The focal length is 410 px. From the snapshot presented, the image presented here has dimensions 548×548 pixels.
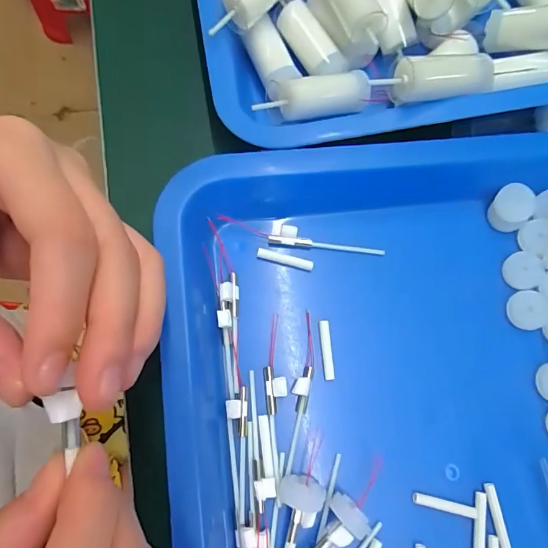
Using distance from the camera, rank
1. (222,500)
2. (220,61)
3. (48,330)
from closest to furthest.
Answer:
(48,330) < (222,500) < (220,61)

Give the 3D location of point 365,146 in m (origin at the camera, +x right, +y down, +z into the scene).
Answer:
(0.047, -0.064, 0.210)

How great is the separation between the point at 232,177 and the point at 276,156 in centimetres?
2.5

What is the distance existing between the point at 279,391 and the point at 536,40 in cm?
23.3

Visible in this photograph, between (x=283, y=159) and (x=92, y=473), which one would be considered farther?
(x=283, y=159)

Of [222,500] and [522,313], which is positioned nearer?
[222,500]

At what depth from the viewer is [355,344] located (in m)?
0.213

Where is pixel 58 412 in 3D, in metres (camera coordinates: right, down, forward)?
(-0.061, 0.039, 0.115)

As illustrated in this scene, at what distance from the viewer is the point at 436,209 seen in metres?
0.232

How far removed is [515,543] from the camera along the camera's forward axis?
0.596 feet

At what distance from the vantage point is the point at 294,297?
216mm

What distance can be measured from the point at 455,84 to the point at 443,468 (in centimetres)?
19.7

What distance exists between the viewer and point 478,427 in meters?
0.201

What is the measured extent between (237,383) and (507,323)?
149 millimetres

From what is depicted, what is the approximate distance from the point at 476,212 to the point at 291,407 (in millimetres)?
153

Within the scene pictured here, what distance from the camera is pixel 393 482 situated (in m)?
0.191

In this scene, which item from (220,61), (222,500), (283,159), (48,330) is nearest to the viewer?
(48,330)

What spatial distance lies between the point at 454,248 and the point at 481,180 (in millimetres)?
38

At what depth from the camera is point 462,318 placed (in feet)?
0.718

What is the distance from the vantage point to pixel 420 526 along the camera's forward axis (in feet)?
0.604

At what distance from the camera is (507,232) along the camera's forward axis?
23.1cm

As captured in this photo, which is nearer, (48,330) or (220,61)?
(48,330)

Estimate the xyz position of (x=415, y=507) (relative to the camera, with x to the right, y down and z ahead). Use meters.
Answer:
(0.068, 0.112, 0.186)
